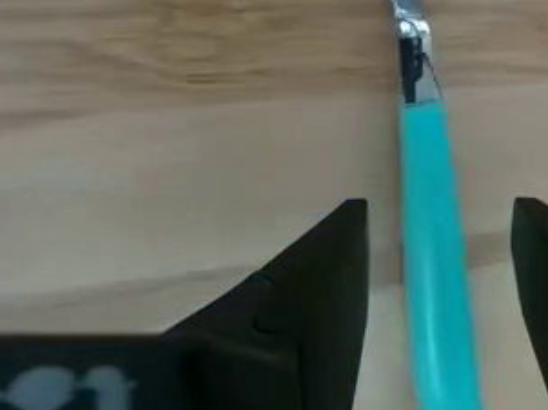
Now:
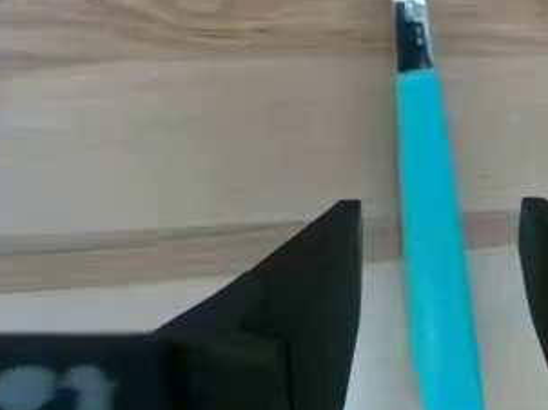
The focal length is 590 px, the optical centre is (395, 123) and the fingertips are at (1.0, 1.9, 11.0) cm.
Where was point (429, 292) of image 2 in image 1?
[429, 304]
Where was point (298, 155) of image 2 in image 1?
[299, 193]
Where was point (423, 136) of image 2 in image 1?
[430, 172]
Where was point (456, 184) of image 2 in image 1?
[458, 208]
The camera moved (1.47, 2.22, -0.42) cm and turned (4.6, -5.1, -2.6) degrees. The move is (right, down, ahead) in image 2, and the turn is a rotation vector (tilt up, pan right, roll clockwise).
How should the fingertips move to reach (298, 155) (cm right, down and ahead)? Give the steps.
In image 1: (299, 193)
Lens distortion: small
Corrected for the turn = (299, 193) rotated by (-4.6, 5.1, 2.6) degrees = (347, 237)
Shift in y = 237 - 155 = 82 px
Pixels from centre = 237 - 123 = 114 px
Depth = (focal length * move down - pixels from centre * move ahead) / shift = (590 * 2.22 - 114 * (-0.42)) / 82 = (1309.8 - (-47.88)) / 82 = 1357.68 / 82 = 16.6 cm
Right of the camera = (x - centre x) * depth / focal length = (298 - 395) * 16.6 / 590 = -2.7 cm
Down from the camera = (y - centre y) * depth / focal length = (155 - 123) * 16.6 / 590 = 0.9 cm
Offset = (right, down, depth) - fingertips = (-2.7, 0.9, 16.6) - (1.0, 1.9, 11.0) = (-3.7, -1.0, 5.6) cm
Between the fingers? no
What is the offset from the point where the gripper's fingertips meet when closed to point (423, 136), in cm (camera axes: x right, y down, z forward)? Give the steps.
In image 1: (430, 172)
Lens distortion: small
Corrected for the turn = (430, 172) rotated by (-4.6, 5.1, 2.6) degrees = (480, 224)
Shift in y = 224 - 136 = 88 px
Pixels from centre = 224 - 123 = 101 px
Depth = (focal length * move down - pixels from centre * move ahead) / shift = (590 * 2.22 - 101 * (-0.42)) / 88 = (1309.8 - (-42.42)) / 88 = 1352.22 / 88 = 15.4 cm
Right of the camera = (x - centre x) * depth / focal length = (423 - 395) * 15.4 / 590 = 0.7 cm
Down from the camera = (y - centre y) * depth / focal length = (136 - 123) * 15.4 / 590 = 0.3 cm
Offset = (right, down, depth) - fingertips = (0.7, 0.3, 15.4) - (1.0, 1.9, 11.0) = (-0.3, -1.6, 4.4) cm
Between the fingers? no
